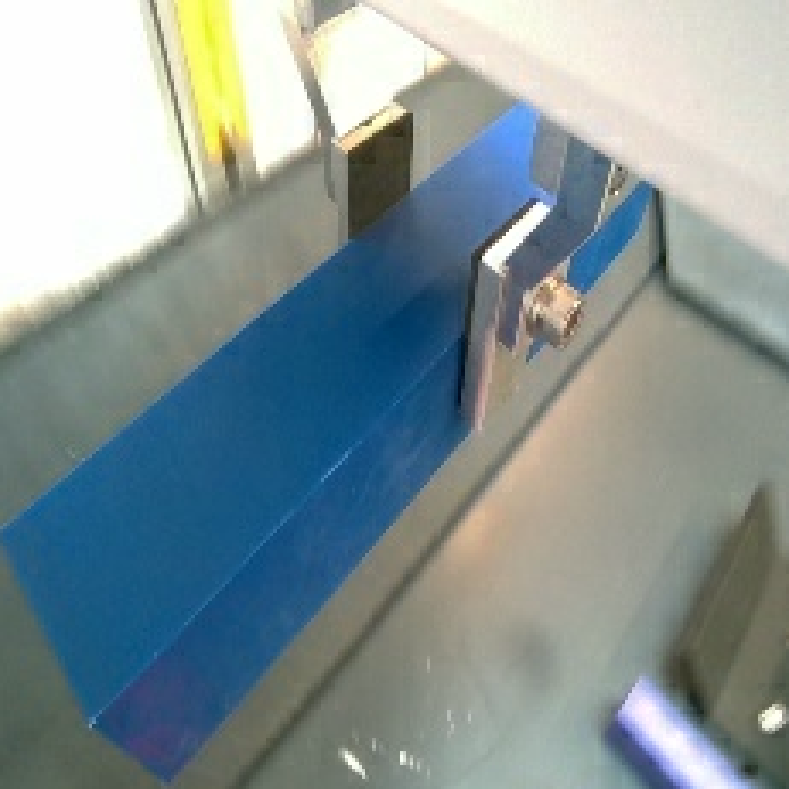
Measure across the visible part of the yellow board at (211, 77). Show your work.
Actual span ≈ 2.8 cm
Edge pixels: (192, 81), (239, 73)
Span in the image = √((239 − 192)² + (81 − 73)²) = 48 px
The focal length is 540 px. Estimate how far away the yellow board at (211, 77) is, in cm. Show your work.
Distance from the camera = focal length × actual span ÷ span in the image = 540 × 2.8 ÷ 48 = 31.5 cm
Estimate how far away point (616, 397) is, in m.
0.438
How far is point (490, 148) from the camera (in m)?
0.182
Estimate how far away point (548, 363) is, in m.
0.436
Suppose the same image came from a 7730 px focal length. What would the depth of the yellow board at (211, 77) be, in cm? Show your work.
Distance from the camera = focal length × actual span ÷ span in the image = 7730 × 2.8 ÷ 48 = 450.9 cm
